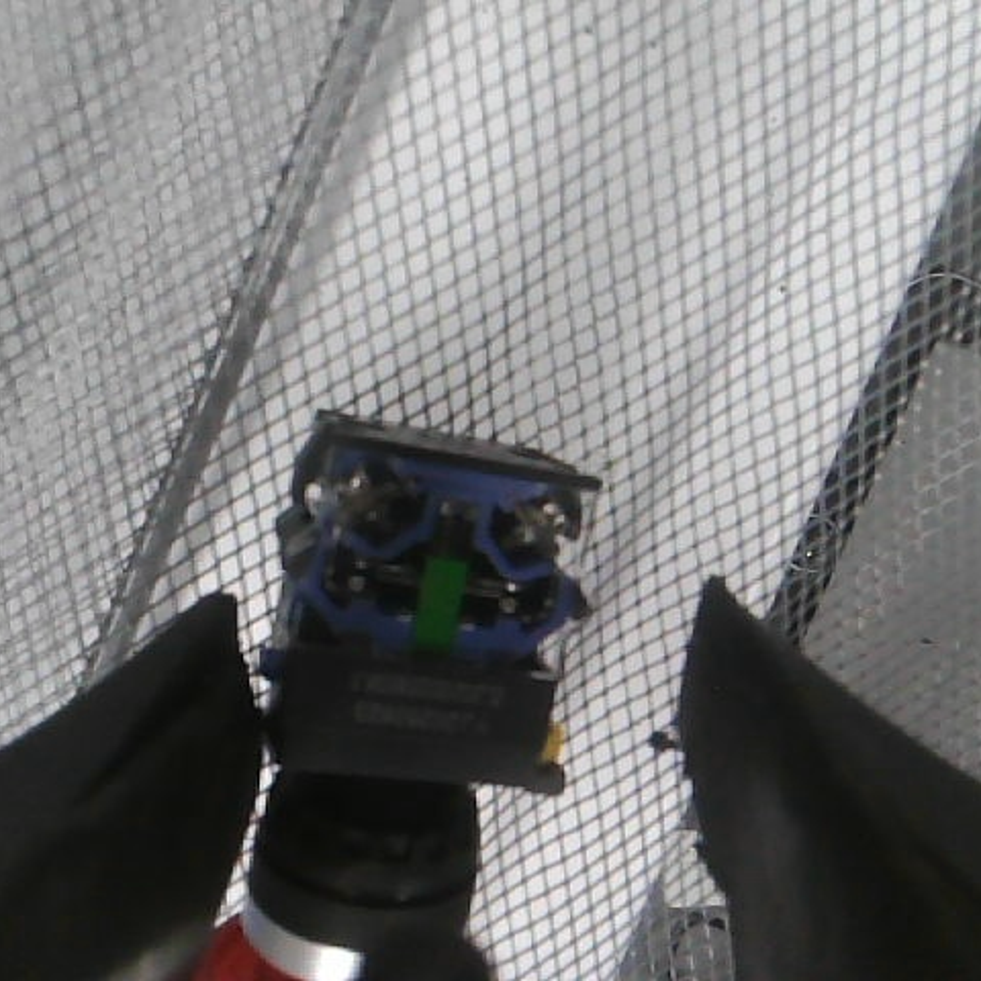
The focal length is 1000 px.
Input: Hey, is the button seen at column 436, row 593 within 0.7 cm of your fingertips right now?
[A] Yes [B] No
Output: [B]
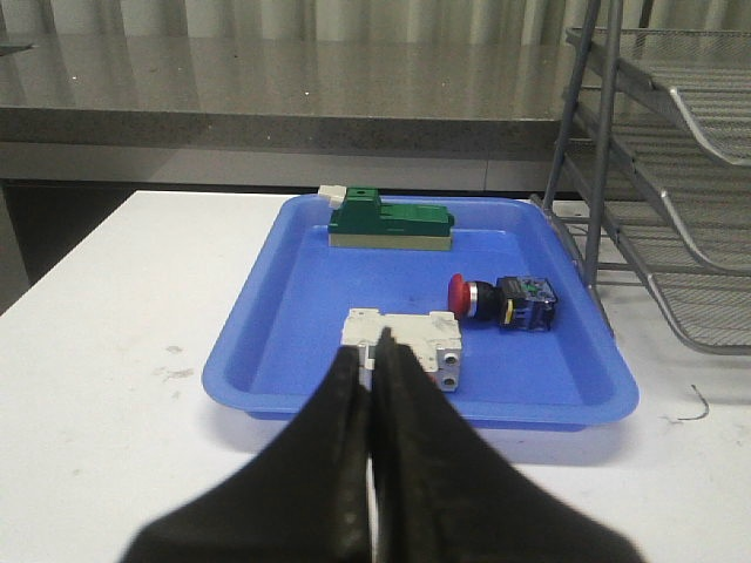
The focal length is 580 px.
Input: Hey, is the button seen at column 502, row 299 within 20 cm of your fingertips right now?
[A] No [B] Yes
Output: [A]
